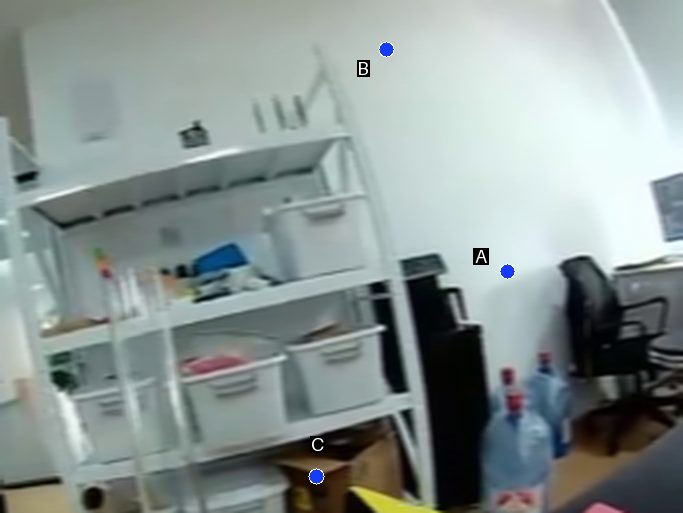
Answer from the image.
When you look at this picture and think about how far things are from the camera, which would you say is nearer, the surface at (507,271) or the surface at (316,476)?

The surface at (316,476)

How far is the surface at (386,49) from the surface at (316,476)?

1.90 m

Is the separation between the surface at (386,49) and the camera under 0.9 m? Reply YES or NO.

NO

